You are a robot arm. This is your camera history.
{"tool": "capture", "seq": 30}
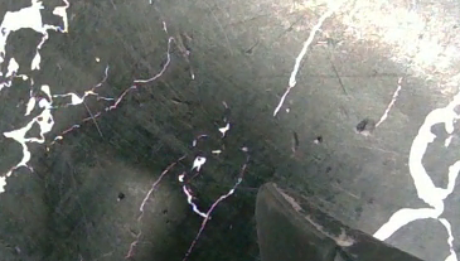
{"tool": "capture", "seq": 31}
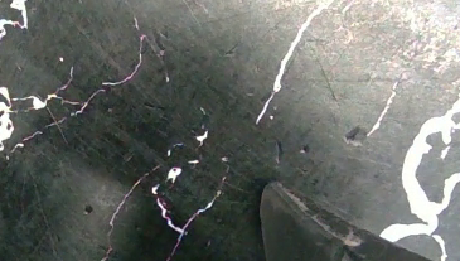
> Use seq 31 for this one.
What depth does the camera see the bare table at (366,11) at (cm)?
14.9 cm.
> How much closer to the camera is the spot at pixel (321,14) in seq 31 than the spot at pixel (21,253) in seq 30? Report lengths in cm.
3.2 cm.
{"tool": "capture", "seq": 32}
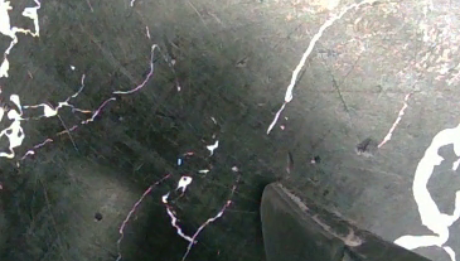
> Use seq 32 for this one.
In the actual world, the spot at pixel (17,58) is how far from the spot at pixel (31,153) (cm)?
2.8 cm.
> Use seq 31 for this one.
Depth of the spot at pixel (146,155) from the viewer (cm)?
15.6 cm.
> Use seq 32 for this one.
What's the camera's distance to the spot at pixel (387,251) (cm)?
9.9 cm.
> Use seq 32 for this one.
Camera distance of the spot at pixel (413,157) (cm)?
15.5 cm.
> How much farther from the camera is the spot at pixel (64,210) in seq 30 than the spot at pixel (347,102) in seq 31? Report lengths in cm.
2.5 cm.
